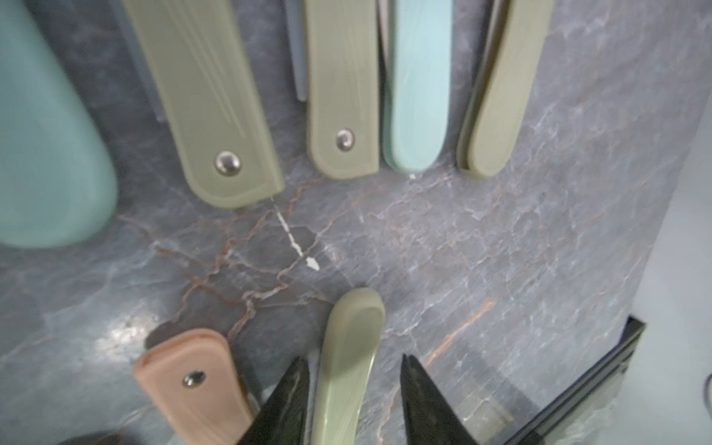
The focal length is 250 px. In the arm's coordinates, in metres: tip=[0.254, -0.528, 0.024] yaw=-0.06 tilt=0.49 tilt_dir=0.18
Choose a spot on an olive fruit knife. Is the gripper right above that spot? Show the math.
Olive fruit knife: at (347, 339)
Spot straight below the gripper: (348, 357)
Gap right in the picture ≈ -0.001 m
Gap up in the picture ≈ 0.010 m
Picture right, in the arm's axes = (cos(yaw), sin(yaw)) = (cos(-0.06), sin(-0.06)) = (0.998, -0.060)
Picture up, in the arm's axes = (-sin(yaw), cos(yaw)) = (0.060, 0.998)
Move = gap right · picture right + gap up · picture up = -0.001 · (0.998, -0.060) + 0.010 · (0.060, 0.998) = (0.000, 0.010) m
New position = tip + move = (0.254, -0.528) + (0.000, 0.010) = (0.254, -0.518) m
Length of the move = √(0.000² + 0.010²) = 0.010 m
Lined up (within 0.02 m)? 0.010 < 0.02, so yes
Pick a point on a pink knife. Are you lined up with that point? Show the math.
Pink knife: at (192, 385)
Spot straight below the gripper: (348, 357)
Gap right in the picture ≈ -0.051 m
Gap up in the picture ≈ 0.013 m, ignoring height (the point only appears below the landing spot because of the viewpoint)
Picture right, in the arm's axes = (cos(yaw), sin(yaw)) = (cos(-0.06), sin(-0.06)) = (0.998, -0.060)
Picture up, in the arm's axes = (-sin(yaw), cos(yaw)) = (0.060, 0.998)
Move = gap right · picture right + gap up · picture up = -0.051 · (0.998, -0.060) + 0.013 · (0.060, 0.998) = (-0.050, 0.016) m
New position = tip + move = (0.254, -0.528) + (-0.050, 0.016) = (0.204, -0.512) m
Length of the move = √((-0.050)² + 0.016²) = 0.052 m
Lined up (within 0.02 m)? 0.052 ≥ 0.02, so no
